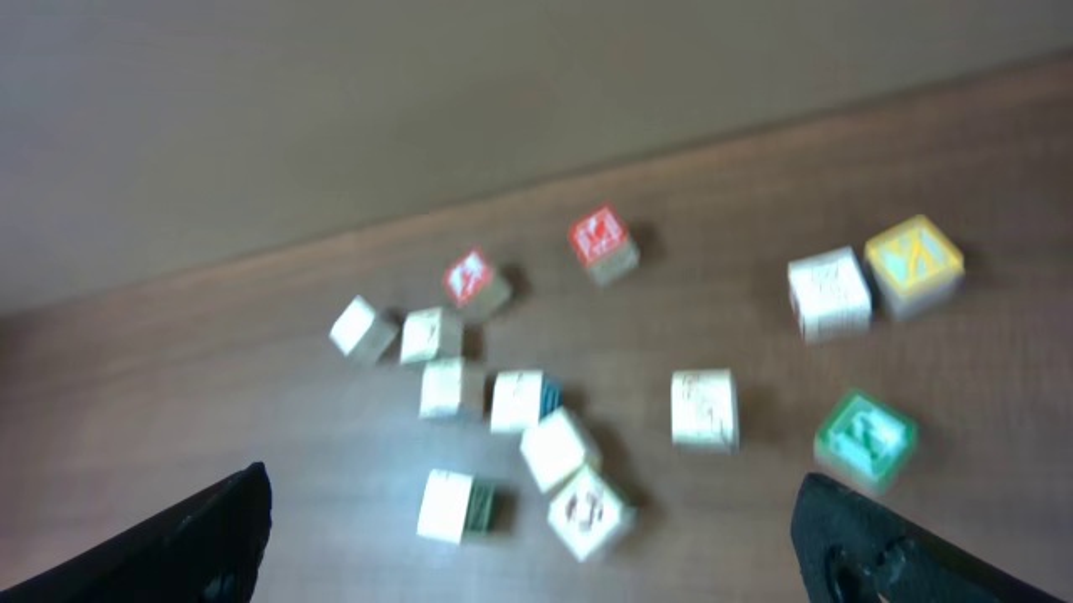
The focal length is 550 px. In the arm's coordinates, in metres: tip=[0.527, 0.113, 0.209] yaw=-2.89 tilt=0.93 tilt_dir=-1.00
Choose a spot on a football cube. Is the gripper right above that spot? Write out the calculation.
Football cube: pixel (527, 394)
Where the gripper would land: (699, 537)
Offset right in the image ≈ -0.085 m
Offset up in the image ≈ 0.076 m
Image right, in the arm's axes = (cos(yaw), sin(yaw)) = (cos(-2.89), sin(-2.89)) = (-0.969, -0.249)
Image up, in the arm's axes = (-sin(yaw), cos(yaw)) = (0.249, -0.969)
Move = offset right × image right + offset up × image up = -0.085 × (-0.969, -0.249) + 0.076 × (0.249, -0.969) = (0.101, -0.052) m
Target = tip + move = (0.527, 0.113) + (0.101, -0.052) = (0.628, 0.061) m
Length of the move = √(0.101² + (-0.052)²) = 0.114 m
Lined up (within 0.02 m)? 0.114 ≥ 0.02, so no
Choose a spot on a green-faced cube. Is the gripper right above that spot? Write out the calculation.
Green-faced cube: pixel (865, 438)
Where the gripper would land: (699, 537)
Offset right in the image ≈ 0.080 m
Offset up in the image ≈ 0.039 m
Image right, in the arm's axes = (cos(yaw), sin(yaw)) = (cos(-2.89), sin(-2.89)) = (-0.969, -0.249)
Image up, in the arm's axes = (-sin(yaw), cos(yaw)) = (0.249, -0.969)
Move = offset right × image right + offset up × image up = 0.080 × (-0.969, -0.249) + 0.039 × (0.249, -0.969) = (-0.068, -0.058) m
Target = tip + move = (0.527, 0.113) + (-0.068, -0.058) = (0.459, 0.055) m
Length of the move = √((-0.068)² + (-0.058)²) = 0.089 m
Lined up (within 0.02 m)? 0.089 ≥ 0.02, so no
